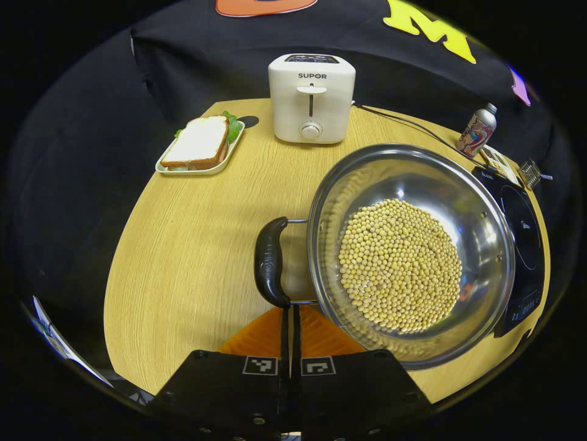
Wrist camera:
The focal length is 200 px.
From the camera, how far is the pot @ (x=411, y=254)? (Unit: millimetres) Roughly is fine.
195 mm.
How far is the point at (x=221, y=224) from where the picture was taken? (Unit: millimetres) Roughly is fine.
218 mm.
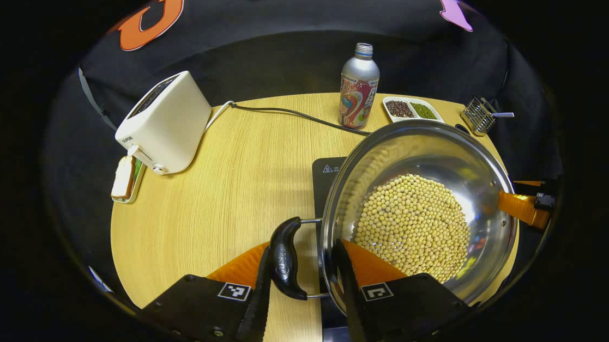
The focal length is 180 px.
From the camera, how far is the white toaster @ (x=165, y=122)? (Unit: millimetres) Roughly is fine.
215 mm.
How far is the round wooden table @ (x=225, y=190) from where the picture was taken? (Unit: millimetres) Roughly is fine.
265 mm.
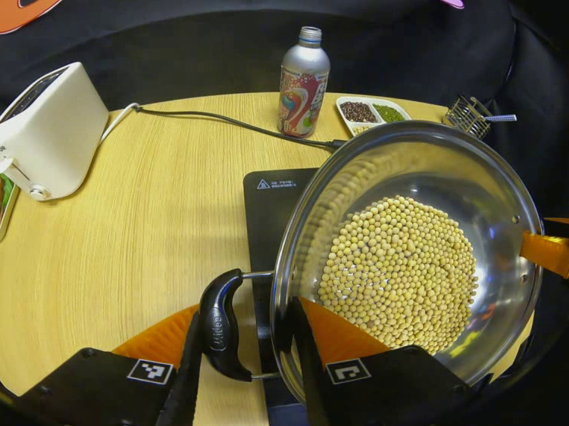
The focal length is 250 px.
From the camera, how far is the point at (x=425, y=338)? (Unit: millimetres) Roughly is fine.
152 mm.
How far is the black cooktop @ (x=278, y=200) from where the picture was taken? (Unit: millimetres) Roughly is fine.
228 mm.
